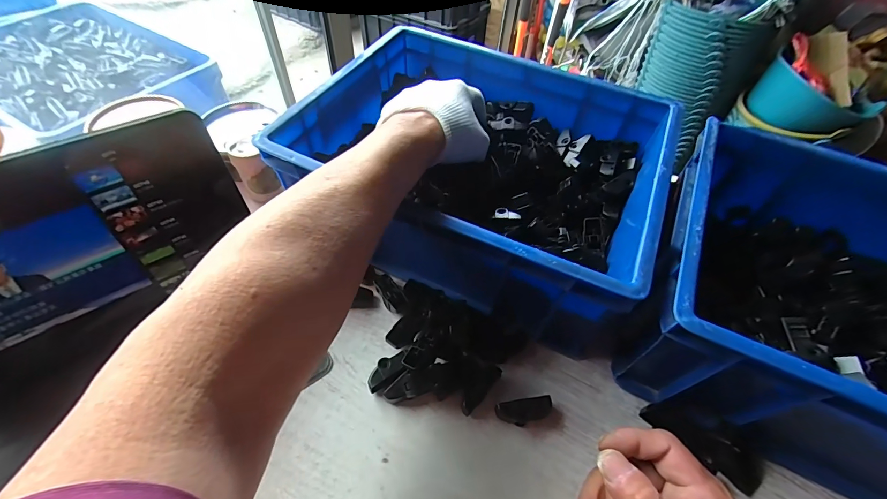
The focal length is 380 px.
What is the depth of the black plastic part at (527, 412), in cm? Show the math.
Opposite edges: (497, 417), (552, 406)
Real span ≈ 4.8 cm
Apparent span = √((552 − 497)² + (417 − 406)²) = 56 px
Distance from the camera = focal length × real span / apparent span = 380 × 4.8 / 56 = 32.6 cm
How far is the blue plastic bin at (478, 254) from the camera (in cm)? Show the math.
Opposite edges: (255, 137), (655, 255)
Real span ≈ 44.9 cm
Apparent span = √((655 − 255)² + (255 − 137)²) = 417 px
Distance from the camera = focal length × real span / apparent span = 380 × 44.9 / 417 = 40.9 cm
